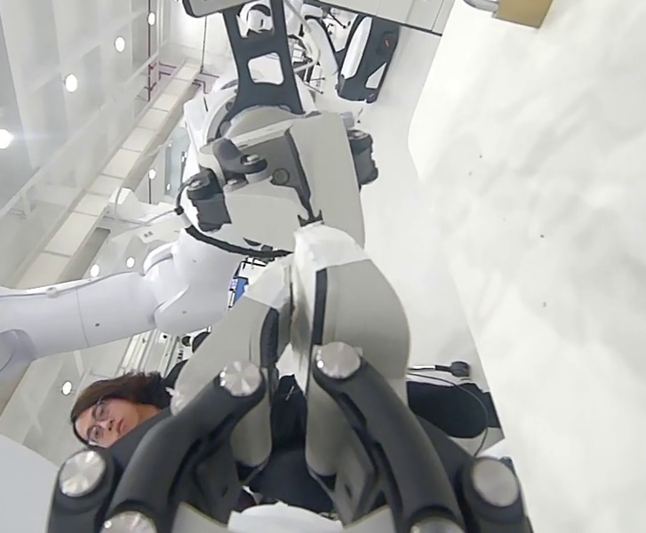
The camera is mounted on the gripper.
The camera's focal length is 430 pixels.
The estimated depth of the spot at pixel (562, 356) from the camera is 245 mm.
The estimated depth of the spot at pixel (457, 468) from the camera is 78 mm.
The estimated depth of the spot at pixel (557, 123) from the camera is 280 mm.
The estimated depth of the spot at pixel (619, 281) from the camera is 216 mm.
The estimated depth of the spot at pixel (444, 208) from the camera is 414 mm.
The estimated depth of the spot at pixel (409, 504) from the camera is 66 mm.
